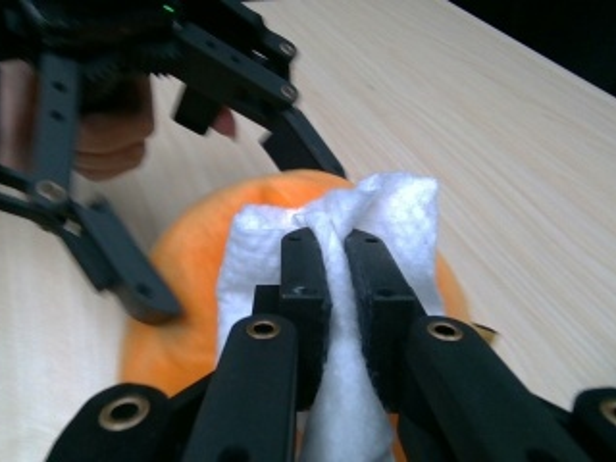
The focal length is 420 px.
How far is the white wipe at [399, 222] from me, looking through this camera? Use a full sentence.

The scene depth at the white wipe at [399, 222] is 11.7 centimeters.

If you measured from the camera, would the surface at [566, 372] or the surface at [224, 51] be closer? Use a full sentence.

Of the surface at [224, 51] and the surface at [566, 372], the one nearer the lens is the surface at [224, 51].

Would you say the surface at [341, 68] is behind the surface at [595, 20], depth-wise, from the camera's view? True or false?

false

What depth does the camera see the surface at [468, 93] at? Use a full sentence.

The estimated depth of the surface at [468, 93] from the camera is 43.1 centimeters.

